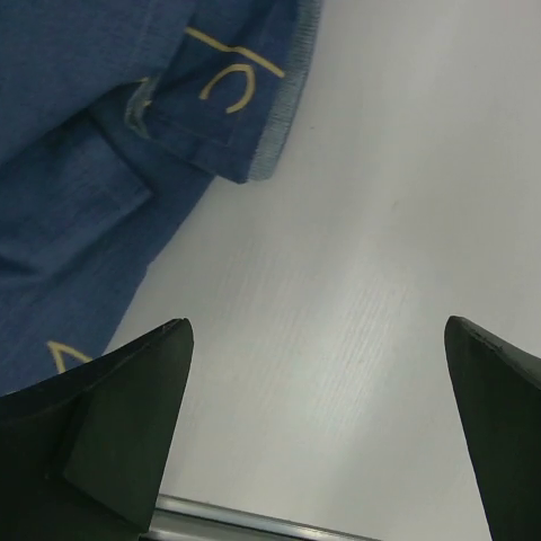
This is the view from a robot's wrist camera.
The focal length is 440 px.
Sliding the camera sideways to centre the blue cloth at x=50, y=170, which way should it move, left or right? Left
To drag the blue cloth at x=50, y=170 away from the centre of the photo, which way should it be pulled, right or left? Left
